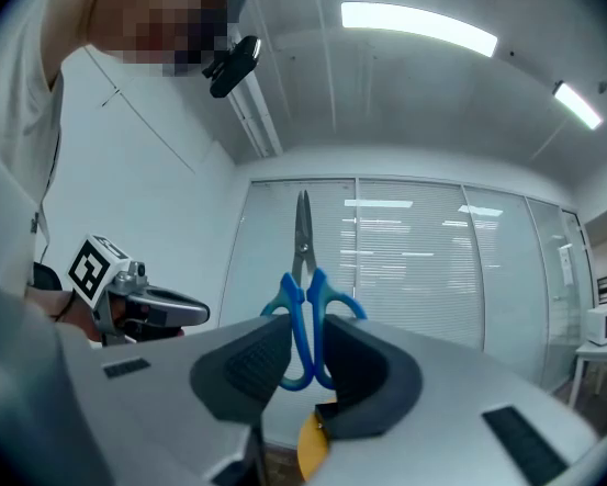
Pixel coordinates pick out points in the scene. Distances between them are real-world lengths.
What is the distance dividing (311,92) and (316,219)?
5.463 feet

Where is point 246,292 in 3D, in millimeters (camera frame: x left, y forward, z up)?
(449, 1251, -393)

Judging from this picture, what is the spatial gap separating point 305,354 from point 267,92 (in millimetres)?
2433

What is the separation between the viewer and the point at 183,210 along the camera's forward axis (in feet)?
3.684

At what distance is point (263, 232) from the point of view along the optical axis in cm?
139.9

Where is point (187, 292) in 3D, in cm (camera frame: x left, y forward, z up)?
(91.4, 113.4, -40.0)

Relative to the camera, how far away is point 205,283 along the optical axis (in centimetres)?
131.1

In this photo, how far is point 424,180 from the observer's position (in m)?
1.245

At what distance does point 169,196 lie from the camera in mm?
988

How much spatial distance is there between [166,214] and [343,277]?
1360mm

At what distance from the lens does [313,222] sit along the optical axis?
1.360 meters

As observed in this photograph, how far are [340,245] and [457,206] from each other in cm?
113.0

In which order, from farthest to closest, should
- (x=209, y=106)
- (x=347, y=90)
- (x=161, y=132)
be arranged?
(x=347, y=90)
(x=209, y=106)
(x=161, y=132)

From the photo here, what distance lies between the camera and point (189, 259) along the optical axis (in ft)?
3.860

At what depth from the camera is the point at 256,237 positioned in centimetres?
139.4

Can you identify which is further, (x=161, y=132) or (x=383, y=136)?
(x=383, y=136)

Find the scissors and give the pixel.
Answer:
(303, 294)

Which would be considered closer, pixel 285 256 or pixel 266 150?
pixel 285 256
